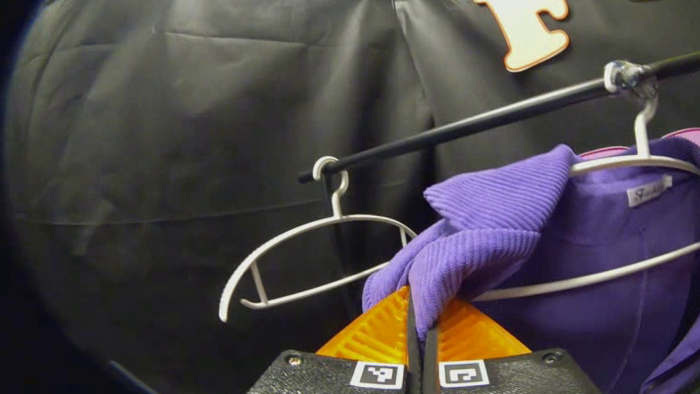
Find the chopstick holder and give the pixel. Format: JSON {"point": null}
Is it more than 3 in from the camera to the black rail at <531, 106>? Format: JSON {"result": true}
